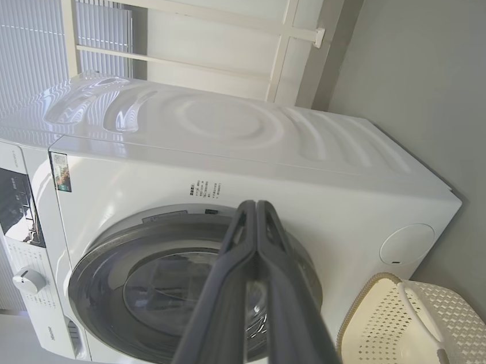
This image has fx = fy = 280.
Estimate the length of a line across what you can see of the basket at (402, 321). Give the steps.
True span: about 22.9 cm
Edges: (344, 321), (482, 321)
Span in the image = 482 - 344 = 138 px
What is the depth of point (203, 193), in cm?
42.5
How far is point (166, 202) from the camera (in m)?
0.43
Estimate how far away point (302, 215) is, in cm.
45.5
